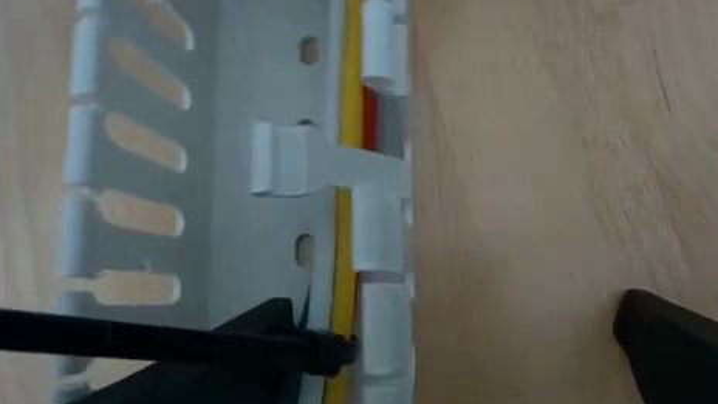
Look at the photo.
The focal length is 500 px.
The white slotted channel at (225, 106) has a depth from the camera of 12 cm.
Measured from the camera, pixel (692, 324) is 8 cm away.
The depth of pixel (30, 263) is 11 cm.
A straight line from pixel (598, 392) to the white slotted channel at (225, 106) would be 10 cm long.
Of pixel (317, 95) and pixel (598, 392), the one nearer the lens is pixel (598, 392).
